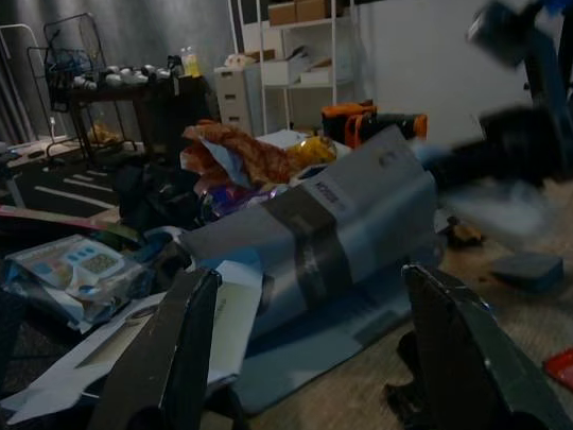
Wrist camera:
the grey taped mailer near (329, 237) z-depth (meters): 0.316
